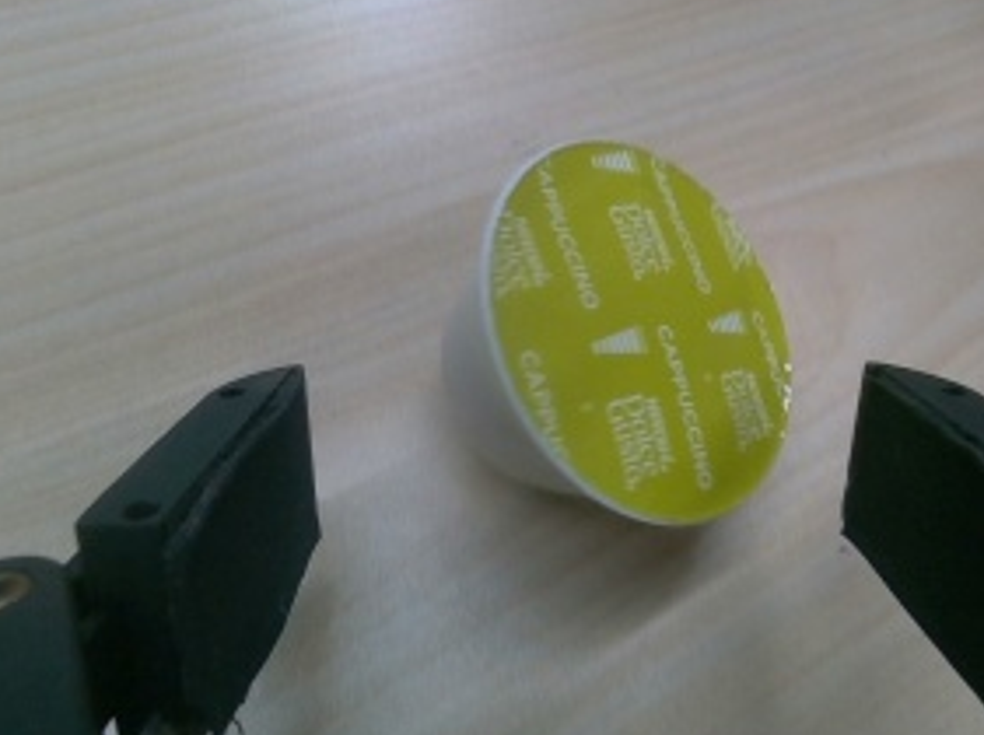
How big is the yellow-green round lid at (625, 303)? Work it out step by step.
Actual size ≈ 5.4 cm
Opposite edges: (560, 147), (714, 516)
Apparent size = √((714 - 560)² + (516 - 147)²) = 400 px
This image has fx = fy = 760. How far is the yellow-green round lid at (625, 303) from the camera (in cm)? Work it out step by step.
Distance from the camera = focal length × actual size / apparent size = 760 × 5.4 / 400 = 10.3 cm
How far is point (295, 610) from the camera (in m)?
0.114
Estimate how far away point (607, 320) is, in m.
0.100
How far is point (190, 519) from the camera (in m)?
0.067
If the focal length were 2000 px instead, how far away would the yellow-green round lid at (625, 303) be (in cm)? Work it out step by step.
Distance from the camera = focal length × actual size / apparent size = 2000 × 5.4 / 400 = 27.0 cm
